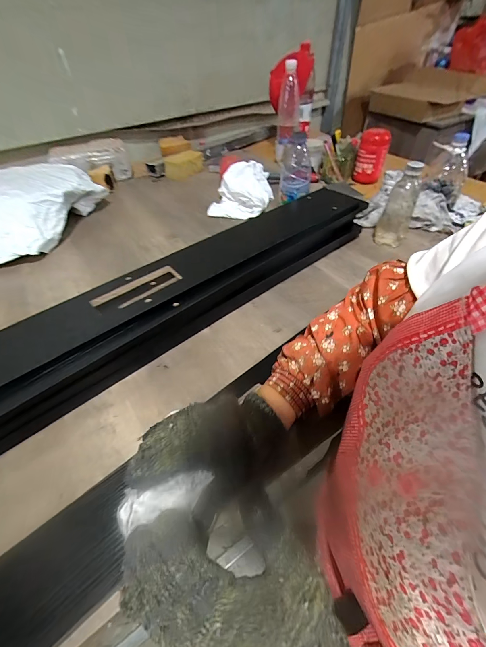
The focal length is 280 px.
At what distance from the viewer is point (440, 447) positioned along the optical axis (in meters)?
0.178

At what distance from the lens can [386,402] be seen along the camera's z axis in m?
0.237

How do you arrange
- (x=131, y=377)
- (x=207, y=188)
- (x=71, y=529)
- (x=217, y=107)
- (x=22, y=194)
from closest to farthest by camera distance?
(x=71, y=529) < (x=131, y=377) < (x=22, y=194) < (x=207, y=188) < (x=217, y=107)

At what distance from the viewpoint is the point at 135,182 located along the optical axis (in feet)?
3.195

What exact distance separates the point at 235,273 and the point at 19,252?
52.4 centimetres

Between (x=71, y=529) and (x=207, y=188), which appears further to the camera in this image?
(x=207, y=188)

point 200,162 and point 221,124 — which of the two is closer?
point 200,162

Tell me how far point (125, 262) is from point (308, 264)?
16.53 inches

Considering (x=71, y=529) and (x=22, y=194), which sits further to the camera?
(x=22, y=194)

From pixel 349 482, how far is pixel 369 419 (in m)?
0.055

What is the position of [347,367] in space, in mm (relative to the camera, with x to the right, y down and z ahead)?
(115, 48, 309)

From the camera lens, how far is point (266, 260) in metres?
0.486

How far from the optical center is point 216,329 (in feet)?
1.611

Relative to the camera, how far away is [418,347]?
0.738ft

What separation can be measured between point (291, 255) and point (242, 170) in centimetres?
39.3

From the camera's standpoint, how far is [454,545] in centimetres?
14.2

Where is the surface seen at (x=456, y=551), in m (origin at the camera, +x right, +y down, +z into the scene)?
(0.106, 0.113, 0.140)

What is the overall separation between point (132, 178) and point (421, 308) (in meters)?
1.054

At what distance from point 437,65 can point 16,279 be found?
7.232 ft

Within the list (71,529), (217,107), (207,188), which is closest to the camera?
(71,529)

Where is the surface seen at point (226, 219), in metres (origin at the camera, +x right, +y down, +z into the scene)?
(-0.045, -0.284, 0.767)

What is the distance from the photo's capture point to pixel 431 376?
208 mm

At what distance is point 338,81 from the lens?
5.046 feet
